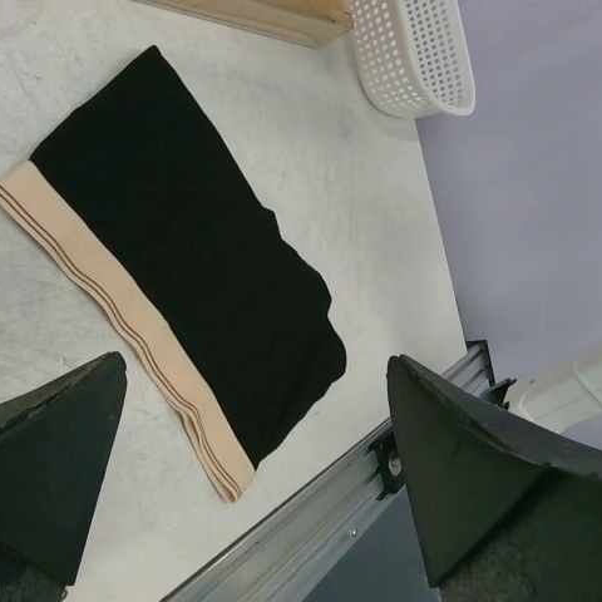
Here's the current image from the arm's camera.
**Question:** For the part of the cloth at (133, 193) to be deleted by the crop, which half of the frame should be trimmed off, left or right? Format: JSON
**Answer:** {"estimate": "left"}

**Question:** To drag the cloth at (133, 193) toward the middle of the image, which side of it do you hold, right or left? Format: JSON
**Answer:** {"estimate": "right"}

